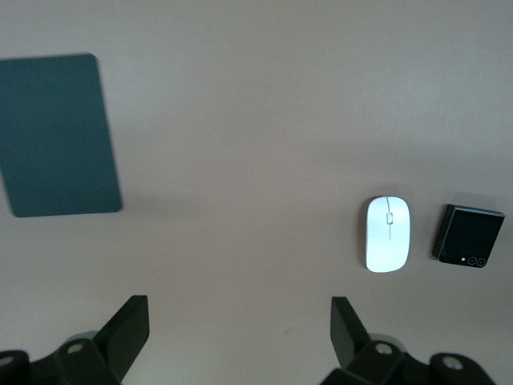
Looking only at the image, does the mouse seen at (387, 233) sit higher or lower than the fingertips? Higher
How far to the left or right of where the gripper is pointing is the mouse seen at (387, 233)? Right: 18.2 centimetres
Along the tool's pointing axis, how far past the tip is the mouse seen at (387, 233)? About 25.0 centimetres
